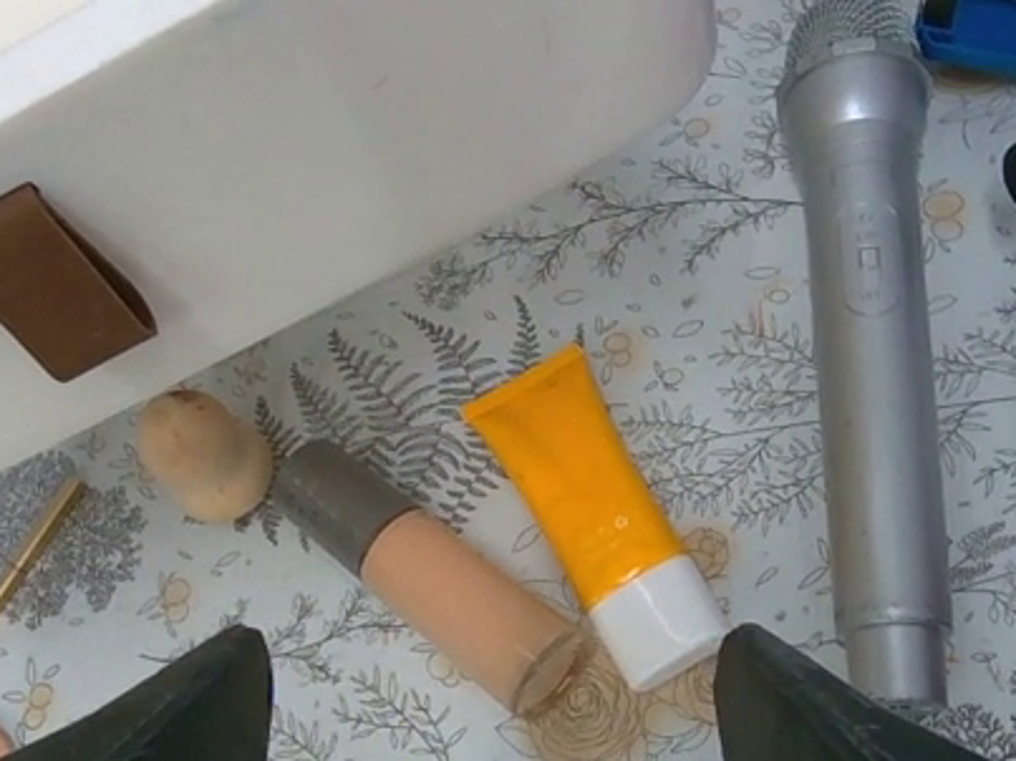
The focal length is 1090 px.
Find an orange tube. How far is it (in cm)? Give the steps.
Pixel: (591, 505)
Edge pixels: (553, 551), (652, 494)
Span in the image = sqrt((652 - 553)**2 + (551 - 494)**2) = 114 px
Actual span ~ 3.5 cm
Distance = focal length * actual span / span in the image = 1090 * 3.5 / 114 = 33.5 cm
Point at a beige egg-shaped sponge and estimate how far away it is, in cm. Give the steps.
Pixel: (205, 454)
Edge pixels: (163, 492), (242, 418)
Span in the image = sqrt((242 - 163)**2 + (492 - 418)**2) = 108 px
Actual span ~ 3.6 cm
Distance = focal length * actual span / span in the image = 1090 * 3.6 / 108 = 36.3 cm
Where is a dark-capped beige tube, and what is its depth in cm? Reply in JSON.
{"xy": [439, 580], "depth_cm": 32.8}
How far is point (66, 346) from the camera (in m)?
0.198
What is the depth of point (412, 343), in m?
0.400
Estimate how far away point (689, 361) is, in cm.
36.6
